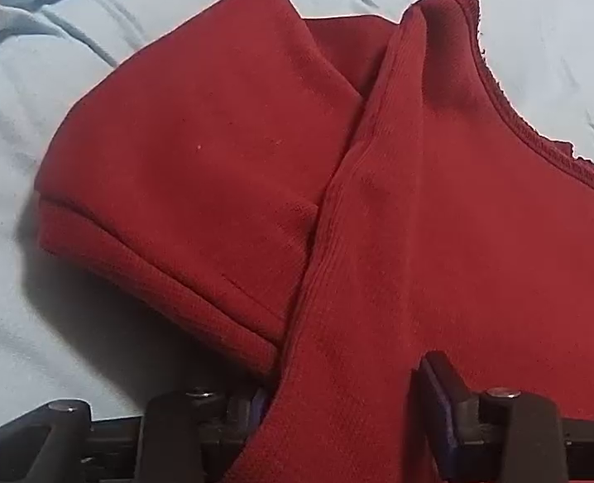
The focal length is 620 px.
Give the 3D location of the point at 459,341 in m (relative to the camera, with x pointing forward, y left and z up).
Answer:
(0.171, -0.046, -0.029)

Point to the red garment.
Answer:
[428, 229]

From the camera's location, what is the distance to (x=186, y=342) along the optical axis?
0.147 meters

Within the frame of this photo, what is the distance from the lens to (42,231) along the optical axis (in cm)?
13.5

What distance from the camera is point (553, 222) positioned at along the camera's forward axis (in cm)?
23.2

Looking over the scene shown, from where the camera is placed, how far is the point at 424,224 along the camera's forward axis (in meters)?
0.194

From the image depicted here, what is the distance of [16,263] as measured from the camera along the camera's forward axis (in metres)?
0.140

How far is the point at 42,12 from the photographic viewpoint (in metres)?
0.189

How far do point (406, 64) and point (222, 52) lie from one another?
0.236 ft

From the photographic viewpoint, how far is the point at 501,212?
21.8cm

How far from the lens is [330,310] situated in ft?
0.463

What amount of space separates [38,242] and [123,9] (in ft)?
0.385

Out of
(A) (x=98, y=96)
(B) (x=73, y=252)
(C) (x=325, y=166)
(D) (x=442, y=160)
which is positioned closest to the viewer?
(B) (x=73, y=252)

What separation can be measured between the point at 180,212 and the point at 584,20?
53.4cm

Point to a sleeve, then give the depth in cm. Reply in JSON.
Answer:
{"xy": [180, 179], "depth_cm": 14.9}

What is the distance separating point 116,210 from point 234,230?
0.029m

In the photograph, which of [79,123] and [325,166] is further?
[325,166]

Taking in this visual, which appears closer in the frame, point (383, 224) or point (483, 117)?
point (383, 224)

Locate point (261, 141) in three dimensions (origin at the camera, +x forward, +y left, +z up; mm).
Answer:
(173, 10, 28)
